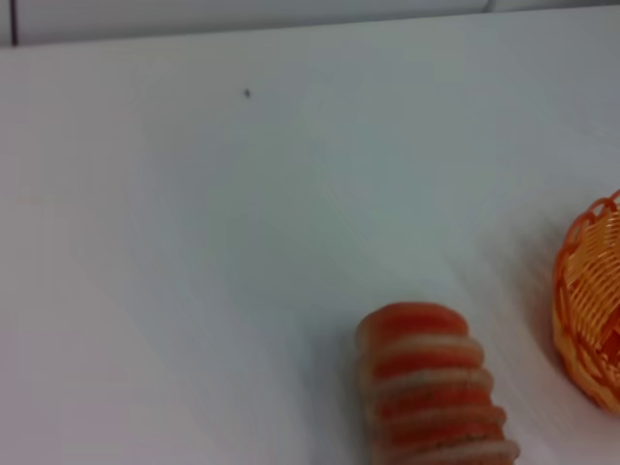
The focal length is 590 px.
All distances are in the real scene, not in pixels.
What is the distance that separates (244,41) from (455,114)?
160 mm

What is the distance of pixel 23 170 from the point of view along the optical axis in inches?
11.46

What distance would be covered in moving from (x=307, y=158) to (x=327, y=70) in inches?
3.56

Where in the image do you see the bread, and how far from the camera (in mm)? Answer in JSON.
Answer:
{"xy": [431, 387], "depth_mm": 242}

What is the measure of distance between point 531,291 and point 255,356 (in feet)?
0.584

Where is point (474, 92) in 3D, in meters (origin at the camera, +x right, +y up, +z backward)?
(0.131, 0.110, -0.457)

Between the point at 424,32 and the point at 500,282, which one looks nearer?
the point at 500,282

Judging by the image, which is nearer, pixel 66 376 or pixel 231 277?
pixel 66 376

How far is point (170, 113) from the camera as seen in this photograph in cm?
34.3

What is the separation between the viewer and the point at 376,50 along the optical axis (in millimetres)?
447

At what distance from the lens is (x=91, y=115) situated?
32.4cm

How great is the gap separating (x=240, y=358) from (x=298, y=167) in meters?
0.130

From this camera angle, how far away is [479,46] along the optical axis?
499mm

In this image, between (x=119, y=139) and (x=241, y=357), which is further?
(x=119, y=139)

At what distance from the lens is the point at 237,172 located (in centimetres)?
33.4

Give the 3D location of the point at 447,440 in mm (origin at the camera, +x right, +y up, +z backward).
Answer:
(56, -80, -232)

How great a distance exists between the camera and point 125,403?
9.61 inches

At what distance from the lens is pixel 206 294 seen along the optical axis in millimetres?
284
